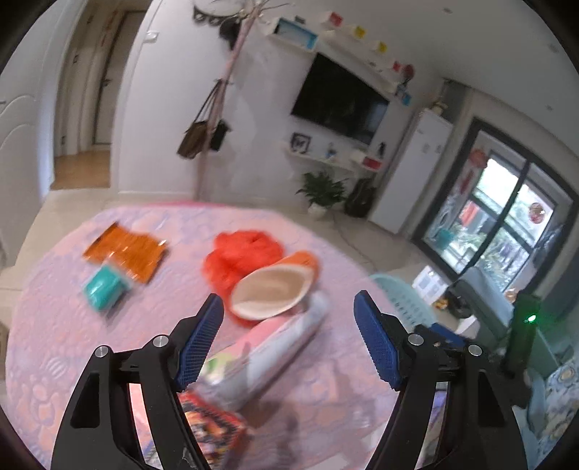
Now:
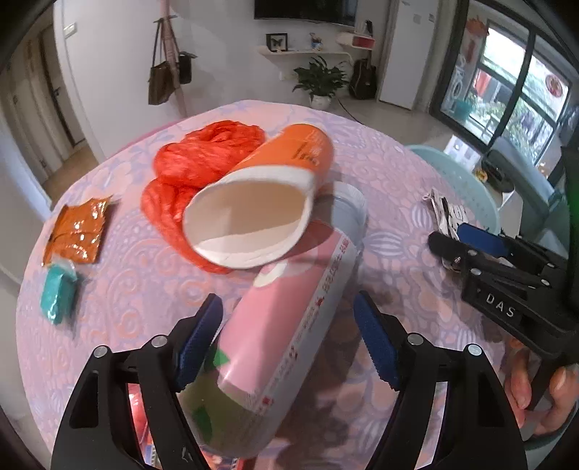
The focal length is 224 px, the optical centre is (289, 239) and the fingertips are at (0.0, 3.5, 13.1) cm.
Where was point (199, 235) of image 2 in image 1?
[239, 298]
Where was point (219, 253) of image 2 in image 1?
[246, 310]
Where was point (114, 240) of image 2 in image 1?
[165, 276]
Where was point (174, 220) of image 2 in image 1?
[224, 285]
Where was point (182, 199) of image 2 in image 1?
[231, 275]
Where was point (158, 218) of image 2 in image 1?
[215, 280]
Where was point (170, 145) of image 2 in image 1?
[227, 235]
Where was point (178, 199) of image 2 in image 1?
[229, 273]
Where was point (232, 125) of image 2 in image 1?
[267, 236]
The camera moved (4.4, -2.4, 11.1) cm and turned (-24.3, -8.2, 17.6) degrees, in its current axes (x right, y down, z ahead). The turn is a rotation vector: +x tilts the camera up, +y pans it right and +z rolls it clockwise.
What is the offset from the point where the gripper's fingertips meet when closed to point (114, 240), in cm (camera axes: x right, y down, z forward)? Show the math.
Same point in image 1: (165, 276)
Lens distortion: too large to triangulate
Depth by eye ≈ 15.3 cm
Right of the camera ≈ -15.4 cm
Down from the camera ≈ 0.1 cm
Offset = (right, down, depth) − fingertips = (-15.4, 0.1, 15.3) − (0.0, 3.5, 13.1) = (-15.4, -3.4, 2.2) cm
Between the fingers? no
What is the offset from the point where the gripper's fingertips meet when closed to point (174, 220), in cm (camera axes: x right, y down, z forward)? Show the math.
Same point in image 1: (224, 285)
Lens distortion: too large to triangulate
Depth by eye ≈ 13.7 cm
Right of the camera ≈ -7.7 cm
Down from the camera ≈ -1.3 cm
Offset = (right, down, depth) − fingertips = (-7.7, -1.3, 13.7) − (0.0, 3.5, 13.1) = (-7.7, -4.8, 0.6) cm
Between the fingers? no
